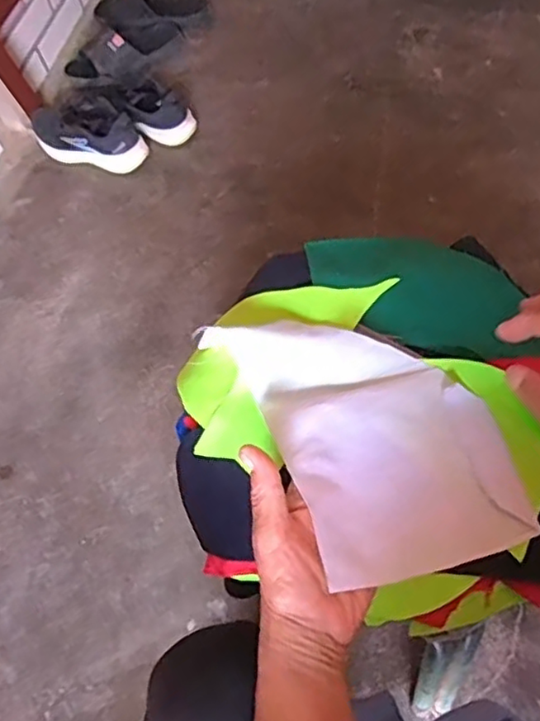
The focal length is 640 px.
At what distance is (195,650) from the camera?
0.404 meters

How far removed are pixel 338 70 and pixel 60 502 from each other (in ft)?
3.430

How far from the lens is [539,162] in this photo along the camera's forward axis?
1.188m

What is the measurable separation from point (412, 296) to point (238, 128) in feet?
2.955

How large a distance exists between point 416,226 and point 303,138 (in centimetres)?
32.0

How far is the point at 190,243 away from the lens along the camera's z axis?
1148 mm

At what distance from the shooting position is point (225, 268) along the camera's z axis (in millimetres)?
1116

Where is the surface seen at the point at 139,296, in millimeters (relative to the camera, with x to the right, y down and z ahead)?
(-222, -108, 1100)

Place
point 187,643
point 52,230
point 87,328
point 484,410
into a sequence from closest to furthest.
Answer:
1. point 187,643
2. point 484,410
3. point 87,328
4. point 52,230

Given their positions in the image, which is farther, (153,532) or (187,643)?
(153,532)

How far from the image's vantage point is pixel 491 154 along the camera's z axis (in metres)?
1.215

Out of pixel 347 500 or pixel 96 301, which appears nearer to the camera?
pixel 347 500

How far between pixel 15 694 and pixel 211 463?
54.4 cm

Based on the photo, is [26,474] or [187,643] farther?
[26,474]

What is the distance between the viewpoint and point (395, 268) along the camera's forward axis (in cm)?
54.0

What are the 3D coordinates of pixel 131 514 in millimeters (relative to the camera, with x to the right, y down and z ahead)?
(-192, 214, 892)

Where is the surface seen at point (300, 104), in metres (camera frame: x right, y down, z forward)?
(0.063, -0.531, 1.336)

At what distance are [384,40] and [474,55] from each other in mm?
206

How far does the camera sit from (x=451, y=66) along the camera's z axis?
1.334 m

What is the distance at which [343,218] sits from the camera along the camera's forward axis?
1.155m

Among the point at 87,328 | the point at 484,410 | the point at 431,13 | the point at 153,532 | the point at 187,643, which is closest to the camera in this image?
the point at 187,643

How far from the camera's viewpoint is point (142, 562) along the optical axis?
86.0 cm

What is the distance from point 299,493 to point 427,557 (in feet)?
0.300
